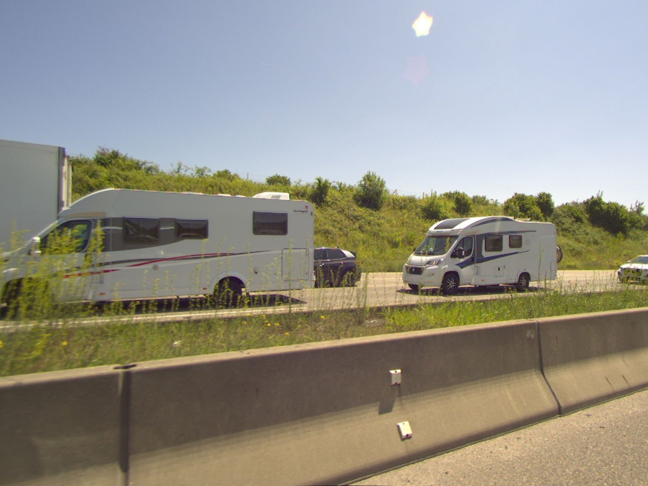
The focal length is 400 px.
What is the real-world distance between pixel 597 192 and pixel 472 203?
96.6 feet

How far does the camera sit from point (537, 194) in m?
52.8

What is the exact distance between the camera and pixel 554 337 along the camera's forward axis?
3.90 m

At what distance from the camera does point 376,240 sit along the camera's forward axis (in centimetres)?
3268

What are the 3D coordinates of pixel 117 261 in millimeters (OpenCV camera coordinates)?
(-4547, 383, 9115)

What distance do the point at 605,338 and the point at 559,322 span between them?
2.86 feet

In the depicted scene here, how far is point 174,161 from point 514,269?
91.5 feet

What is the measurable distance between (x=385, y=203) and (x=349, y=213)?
24.5 feet

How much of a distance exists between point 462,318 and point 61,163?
11.8 m

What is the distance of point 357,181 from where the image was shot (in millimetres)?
38777

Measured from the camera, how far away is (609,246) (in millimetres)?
49089

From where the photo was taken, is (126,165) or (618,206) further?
(618,206)

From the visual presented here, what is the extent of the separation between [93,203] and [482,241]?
39.7 ft

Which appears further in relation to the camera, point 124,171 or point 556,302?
point 124,171

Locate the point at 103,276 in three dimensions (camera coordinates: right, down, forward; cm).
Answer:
(-483, 69, 906)

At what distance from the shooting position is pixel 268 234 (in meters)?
10.7

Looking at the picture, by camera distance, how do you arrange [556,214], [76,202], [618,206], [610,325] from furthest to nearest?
[618,206], [556,214], [76,202], [610,325]

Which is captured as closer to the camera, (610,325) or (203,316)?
(203,316)

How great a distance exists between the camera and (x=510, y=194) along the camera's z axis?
1977 inches

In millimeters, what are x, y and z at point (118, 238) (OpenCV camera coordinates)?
(-4523, -97, 9109)

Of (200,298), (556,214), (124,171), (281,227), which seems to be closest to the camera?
(200,298)

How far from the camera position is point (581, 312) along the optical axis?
13.7 feet

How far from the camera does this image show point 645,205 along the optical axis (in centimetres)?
6363
